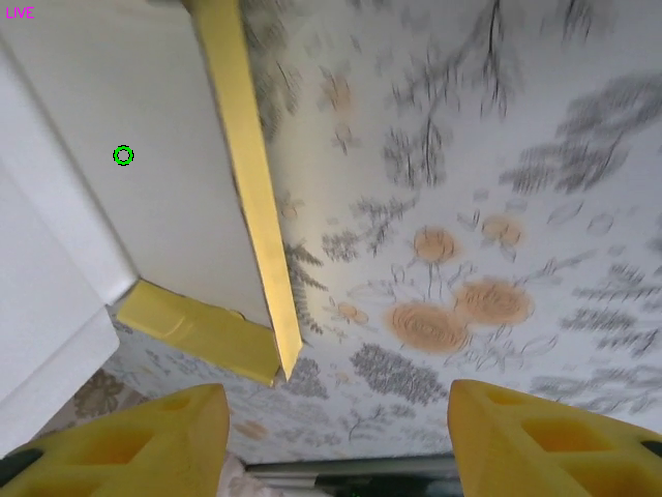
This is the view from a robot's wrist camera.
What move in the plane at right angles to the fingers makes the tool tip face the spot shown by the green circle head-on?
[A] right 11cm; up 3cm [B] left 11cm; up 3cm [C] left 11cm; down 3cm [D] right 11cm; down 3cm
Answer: [B]
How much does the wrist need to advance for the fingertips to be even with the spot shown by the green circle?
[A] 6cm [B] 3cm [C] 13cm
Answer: [C]
